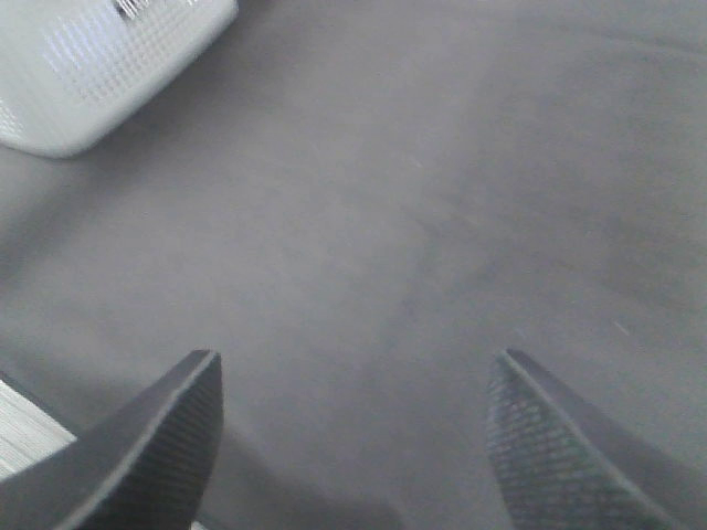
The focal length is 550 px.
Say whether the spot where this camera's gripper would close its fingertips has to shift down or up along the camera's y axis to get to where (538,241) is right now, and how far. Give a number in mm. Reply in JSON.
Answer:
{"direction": "up", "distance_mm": 35}

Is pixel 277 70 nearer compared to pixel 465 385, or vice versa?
pixel 465 385

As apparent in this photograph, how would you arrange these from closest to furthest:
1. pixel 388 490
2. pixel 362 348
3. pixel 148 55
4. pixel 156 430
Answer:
pixel 156 430, pixel 388 490, pixel 362 348, pixel 148 55

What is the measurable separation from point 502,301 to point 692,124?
0.884ft

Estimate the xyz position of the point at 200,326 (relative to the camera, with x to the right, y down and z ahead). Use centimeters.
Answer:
(-12.3, 6.4, 44.3)

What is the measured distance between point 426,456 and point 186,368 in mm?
293

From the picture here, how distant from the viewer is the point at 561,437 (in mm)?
85

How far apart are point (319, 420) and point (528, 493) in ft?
1.00

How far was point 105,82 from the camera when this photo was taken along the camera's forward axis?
1.897 ft

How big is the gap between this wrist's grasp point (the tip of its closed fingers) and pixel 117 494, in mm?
59

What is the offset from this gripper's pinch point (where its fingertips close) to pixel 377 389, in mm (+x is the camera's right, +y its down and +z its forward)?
(17, 72, 276)

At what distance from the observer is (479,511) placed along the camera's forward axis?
34.1 cm

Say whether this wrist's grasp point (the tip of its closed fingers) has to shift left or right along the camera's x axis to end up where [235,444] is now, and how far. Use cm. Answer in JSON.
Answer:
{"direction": "left", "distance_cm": 8.2}

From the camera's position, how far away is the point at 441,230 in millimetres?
475

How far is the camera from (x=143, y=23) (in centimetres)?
59.1

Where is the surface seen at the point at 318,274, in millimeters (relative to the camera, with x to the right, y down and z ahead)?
(-29, 24, 462)

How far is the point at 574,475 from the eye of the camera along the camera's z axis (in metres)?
0.08

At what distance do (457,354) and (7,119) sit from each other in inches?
18.40

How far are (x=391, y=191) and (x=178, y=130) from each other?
248 millimetres

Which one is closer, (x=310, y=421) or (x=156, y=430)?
(x=156, y=430)

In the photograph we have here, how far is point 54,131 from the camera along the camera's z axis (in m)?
0.55

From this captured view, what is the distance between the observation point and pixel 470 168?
515mm

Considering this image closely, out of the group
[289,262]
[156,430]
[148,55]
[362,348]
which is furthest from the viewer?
[148,55]

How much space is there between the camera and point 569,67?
58.6cm

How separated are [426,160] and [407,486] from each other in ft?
0.96

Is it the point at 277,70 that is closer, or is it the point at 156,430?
the point at 156,430

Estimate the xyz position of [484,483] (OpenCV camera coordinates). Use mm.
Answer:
(82, 150, 351)
